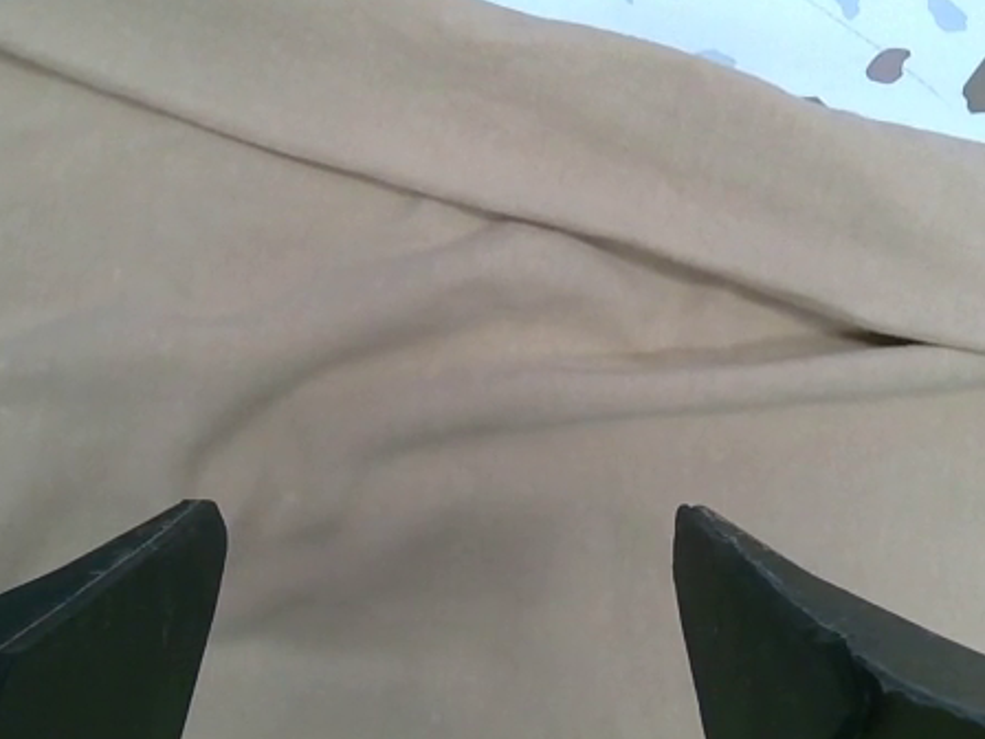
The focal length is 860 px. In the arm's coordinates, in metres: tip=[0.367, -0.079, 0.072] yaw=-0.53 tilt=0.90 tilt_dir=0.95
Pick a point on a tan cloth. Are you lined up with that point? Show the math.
Tan cloth: pixel (179, 201)
Going straight down, the gripper lands at: (427, 498)
Offset right in the picture: about -0.059 m
Offset up in the picture: about 0.070 m
Picture right, in the arm's axes = (cos(yaw), sin(yaw)) = (cos(-0.53), sin(-0.53)) = (0.863, -0.506)
Picture up, in the arm's axes = (-sin(yaw), cos(yaw)) = (0.506, 0.863)
Move = offset right * picture right + offset up * picture up = -0.059 * (0.863, -0.506) + 0.070 * (0.506, 0.863) = (-0.015, 0.090) m
New position = tip + move = (0.367, -0.079) + (-0.015, 0.090) = (0.352, 0.011) m
Distance to move = sqrt((-0.015)^2 + 0.090^2) = 0.091 m
Lined up (within 0.02 m)? 0.091 >= 0.02, so no
